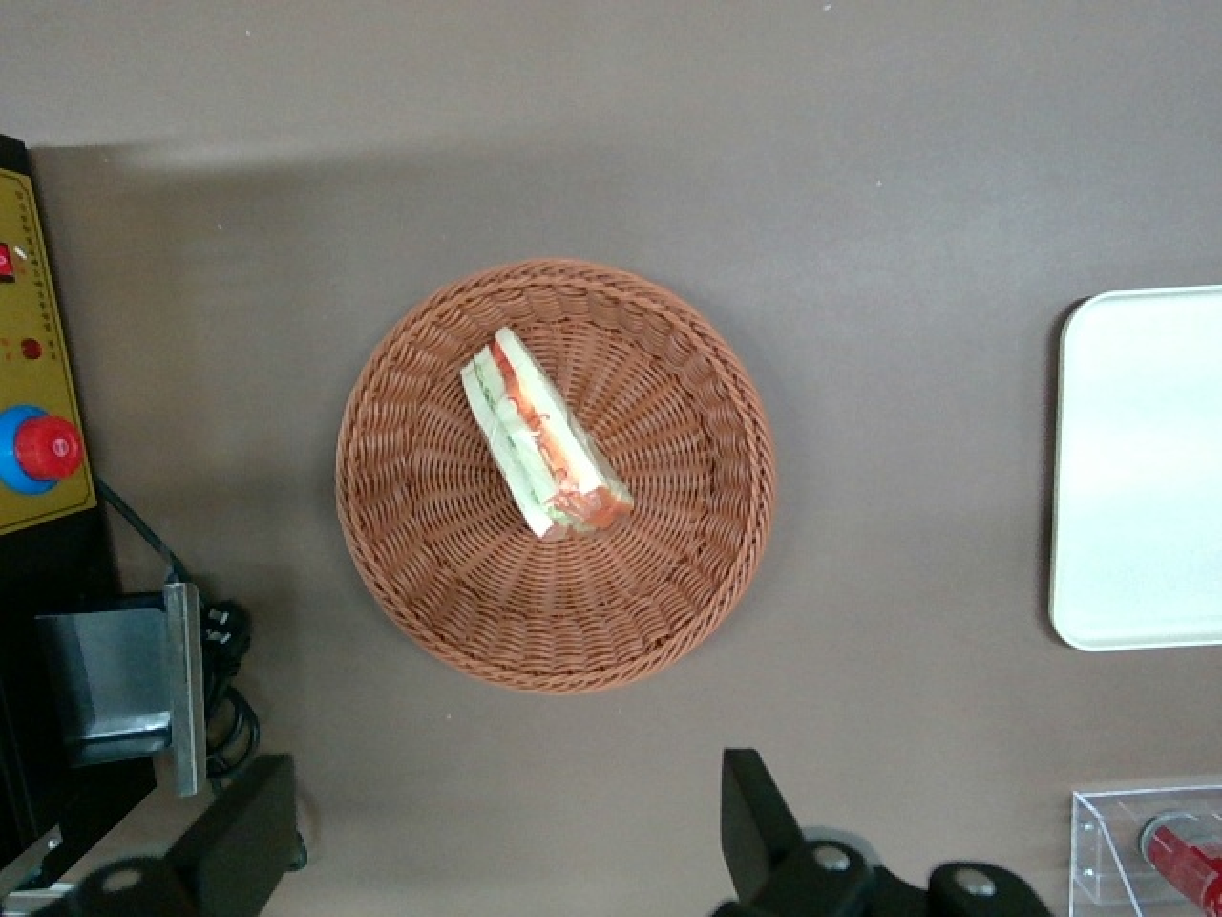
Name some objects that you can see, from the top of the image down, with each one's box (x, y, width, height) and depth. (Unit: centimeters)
yellow control box: [0, 168, 97, 367], 46.9 cm
round wicker basket: [336, 260, 439, 433], 54.3 cm
white rectangular tray: [1050, 287, 172, 364], 54.4 cm
wrapped sandwich: [462, 327, 172, 214], 42.3 cm
clear plastic container: [1069, 778, 153, 139], 59.2 cm

